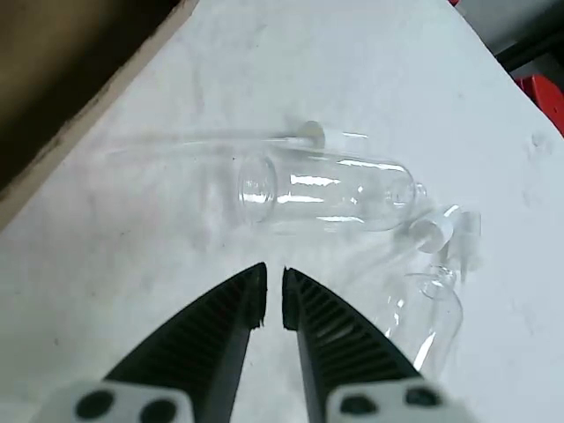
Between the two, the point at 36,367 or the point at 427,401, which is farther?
the point at 36,367

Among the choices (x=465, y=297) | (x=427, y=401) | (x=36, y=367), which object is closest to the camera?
(x=427, y=401)

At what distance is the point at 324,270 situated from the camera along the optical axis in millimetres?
215

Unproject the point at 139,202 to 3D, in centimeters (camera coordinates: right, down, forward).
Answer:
(-6.3, -0.4, 16.9)

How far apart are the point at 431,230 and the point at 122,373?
215 millimetres

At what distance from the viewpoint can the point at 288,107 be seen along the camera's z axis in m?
0.232

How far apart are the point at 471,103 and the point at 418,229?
169 millimetres

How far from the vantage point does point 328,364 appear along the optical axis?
0.089 meters

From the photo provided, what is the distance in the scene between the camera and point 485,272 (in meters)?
0.303

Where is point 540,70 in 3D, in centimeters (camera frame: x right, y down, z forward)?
(124.4, -70.1, 196.9)

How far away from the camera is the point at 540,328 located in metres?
0.330

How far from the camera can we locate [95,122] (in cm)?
16.6

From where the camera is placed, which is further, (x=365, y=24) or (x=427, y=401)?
(x=365, y=24)

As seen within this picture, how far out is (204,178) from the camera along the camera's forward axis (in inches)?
7.43

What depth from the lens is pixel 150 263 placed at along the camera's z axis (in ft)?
0.539

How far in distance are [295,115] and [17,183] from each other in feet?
0.473

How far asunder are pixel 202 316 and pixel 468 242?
229mm

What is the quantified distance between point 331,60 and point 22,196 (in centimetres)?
19.9

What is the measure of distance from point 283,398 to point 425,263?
0.442ft

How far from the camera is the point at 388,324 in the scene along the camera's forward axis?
23.1cm

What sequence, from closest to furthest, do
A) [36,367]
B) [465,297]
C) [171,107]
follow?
[36,367], [171,107], [465,297]

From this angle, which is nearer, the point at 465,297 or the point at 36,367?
the point at 36,367

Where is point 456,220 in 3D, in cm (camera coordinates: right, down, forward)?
(11.9, 0.6, 28.3)
